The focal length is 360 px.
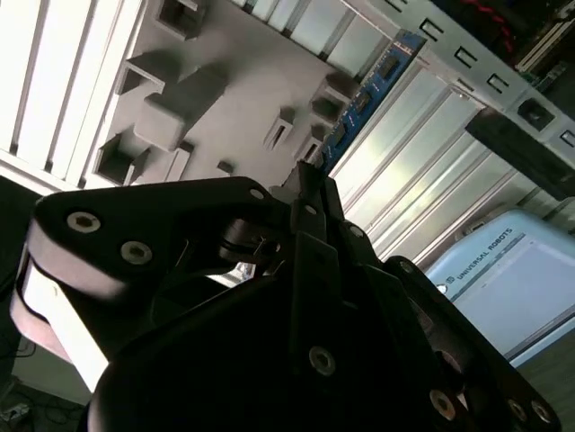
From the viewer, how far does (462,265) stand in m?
0.40

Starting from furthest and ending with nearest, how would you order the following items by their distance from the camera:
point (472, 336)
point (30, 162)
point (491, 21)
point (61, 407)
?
point (61, 407)
point (30, 162)
point (491, 21)
point (472, 336)

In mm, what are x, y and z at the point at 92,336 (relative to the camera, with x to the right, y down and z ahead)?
(-37, 23, 67)

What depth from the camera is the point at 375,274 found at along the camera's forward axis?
102 mm

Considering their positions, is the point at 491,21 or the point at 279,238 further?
the point at 491,21

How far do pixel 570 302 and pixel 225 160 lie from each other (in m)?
0.47

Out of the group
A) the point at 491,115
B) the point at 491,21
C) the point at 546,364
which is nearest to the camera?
the point at 491,21

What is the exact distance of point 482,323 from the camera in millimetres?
465

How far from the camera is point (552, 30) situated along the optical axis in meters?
0.28

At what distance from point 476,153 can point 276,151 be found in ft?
0.69

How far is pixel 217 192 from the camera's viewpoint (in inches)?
4.21

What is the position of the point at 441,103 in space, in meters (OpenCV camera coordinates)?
(0.151, -0.106, 0.346)

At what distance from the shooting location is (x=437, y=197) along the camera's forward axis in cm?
40.1

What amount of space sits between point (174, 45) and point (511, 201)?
1.280 ft

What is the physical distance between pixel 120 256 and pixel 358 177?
34.5 cm

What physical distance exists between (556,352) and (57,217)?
259.4cm

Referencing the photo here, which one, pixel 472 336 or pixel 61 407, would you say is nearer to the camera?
pixel 472 336

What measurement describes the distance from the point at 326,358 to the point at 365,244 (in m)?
0.06

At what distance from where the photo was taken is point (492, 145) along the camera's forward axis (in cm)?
22.6

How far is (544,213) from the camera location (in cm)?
40.2

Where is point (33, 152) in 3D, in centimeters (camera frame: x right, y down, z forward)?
(-29.0, -6.9, 40.4)

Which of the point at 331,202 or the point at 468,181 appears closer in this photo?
the point at 331,202

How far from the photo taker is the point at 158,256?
0.251 ft
